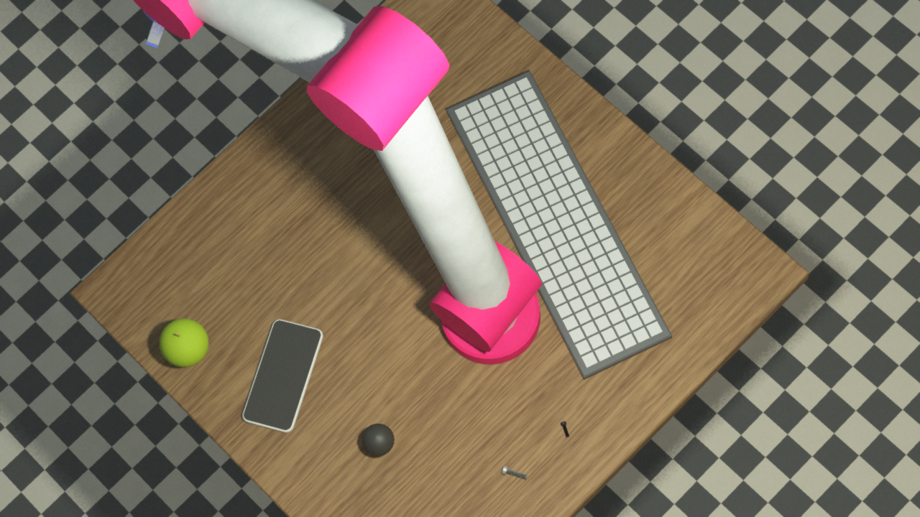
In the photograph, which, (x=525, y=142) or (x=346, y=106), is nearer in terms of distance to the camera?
(x=346, y=106)

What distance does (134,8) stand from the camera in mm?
3545

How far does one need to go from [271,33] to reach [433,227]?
0.33 metres

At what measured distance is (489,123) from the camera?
2.56m

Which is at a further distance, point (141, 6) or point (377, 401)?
point (377, 401)

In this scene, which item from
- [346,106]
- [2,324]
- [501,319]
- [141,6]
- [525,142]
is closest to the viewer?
[346,106]

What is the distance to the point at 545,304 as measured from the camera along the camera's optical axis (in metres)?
2.47

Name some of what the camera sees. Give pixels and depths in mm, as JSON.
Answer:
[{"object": "bolt", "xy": [513, 472], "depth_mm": 2398}, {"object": "keyboard", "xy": [558, 225], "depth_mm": 2500}]

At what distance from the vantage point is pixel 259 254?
2.54m

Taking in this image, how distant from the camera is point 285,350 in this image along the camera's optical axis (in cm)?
248.2

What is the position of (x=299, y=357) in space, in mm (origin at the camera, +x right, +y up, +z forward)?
(-215, -134, 2476)

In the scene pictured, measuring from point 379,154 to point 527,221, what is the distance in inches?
21.98

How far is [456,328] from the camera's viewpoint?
94.30 inches

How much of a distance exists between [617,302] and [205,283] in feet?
1.85

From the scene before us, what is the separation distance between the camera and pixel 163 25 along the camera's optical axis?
206.0cm

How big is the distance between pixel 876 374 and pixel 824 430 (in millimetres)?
136

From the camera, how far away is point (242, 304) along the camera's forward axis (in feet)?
8.26

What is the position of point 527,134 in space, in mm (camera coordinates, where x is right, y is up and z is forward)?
(93, 171, 2549)
